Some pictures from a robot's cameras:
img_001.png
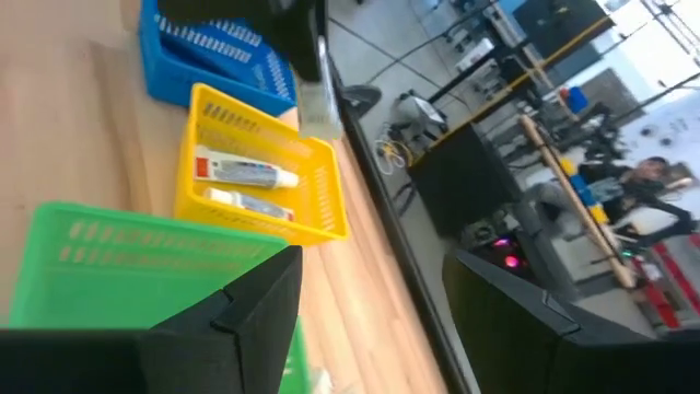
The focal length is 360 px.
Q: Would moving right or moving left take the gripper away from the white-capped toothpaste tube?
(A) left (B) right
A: (B)
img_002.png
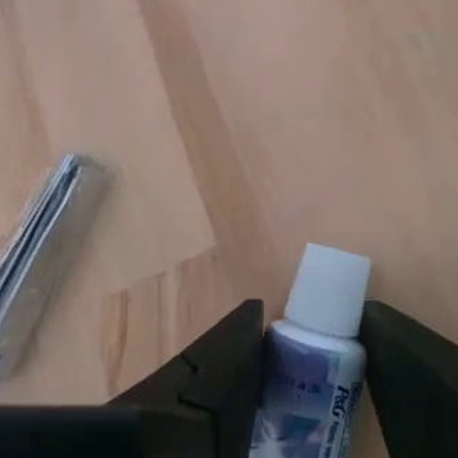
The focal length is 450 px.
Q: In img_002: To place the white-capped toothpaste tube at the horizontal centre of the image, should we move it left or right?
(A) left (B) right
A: (A)
